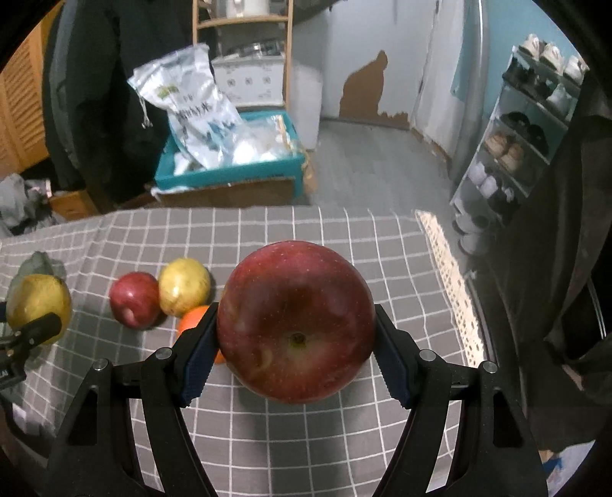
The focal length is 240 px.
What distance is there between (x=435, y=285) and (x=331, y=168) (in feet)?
3.039

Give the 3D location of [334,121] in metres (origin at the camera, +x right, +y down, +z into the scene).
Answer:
(0.266, -0.880, 1.473)

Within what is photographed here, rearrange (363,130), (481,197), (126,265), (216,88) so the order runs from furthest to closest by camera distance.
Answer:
(363,130) → (481,197) → (216,88) → (126,265)

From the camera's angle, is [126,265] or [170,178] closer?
[126,265]

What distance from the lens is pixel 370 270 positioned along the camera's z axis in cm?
31.9

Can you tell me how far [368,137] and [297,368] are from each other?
1.550m

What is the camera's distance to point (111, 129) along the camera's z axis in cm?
45.7

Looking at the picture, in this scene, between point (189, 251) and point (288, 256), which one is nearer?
point (288, 256)

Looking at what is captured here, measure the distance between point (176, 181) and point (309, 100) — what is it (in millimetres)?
792

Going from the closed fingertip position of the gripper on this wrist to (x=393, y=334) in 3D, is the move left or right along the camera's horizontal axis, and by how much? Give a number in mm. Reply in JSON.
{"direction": "right", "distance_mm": 38}

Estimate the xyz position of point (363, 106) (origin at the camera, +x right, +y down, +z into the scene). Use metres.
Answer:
(0.475, -0.989, 1.391)

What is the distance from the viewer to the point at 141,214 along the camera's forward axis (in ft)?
1.122

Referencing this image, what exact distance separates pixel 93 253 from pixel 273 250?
0.387 m

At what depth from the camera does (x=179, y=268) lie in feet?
0.812

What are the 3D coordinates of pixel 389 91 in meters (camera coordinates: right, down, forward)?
(0.651, -1.089, 1.287)

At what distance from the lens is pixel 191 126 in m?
0.468

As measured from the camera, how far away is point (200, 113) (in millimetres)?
491

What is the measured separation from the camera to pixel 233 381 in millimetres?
230

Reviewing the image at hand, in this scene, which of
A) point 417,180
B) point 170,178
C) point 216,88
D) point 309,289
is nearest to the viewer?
point 309,289

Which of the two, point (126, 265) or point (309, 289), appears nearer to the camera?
point (309, 289)

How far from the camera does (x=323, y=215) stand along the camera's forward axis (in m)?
0.352

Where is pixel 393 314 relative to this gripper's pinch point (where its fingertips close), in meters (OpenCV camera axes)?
(0.124, 0.049, 0.146)

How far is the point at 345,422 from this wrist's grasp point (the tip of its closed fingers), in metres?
0.178

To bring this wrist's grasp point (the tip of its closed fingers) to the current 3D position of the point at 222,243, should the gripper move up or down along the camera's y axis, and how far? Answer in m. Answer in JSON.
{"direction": "up", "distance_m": 0.043}

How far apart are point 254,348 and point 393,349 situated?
0.052 m

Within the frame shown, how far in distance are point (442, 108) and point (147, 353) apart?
1842 mm

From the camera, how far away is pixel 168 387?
0.186 ft
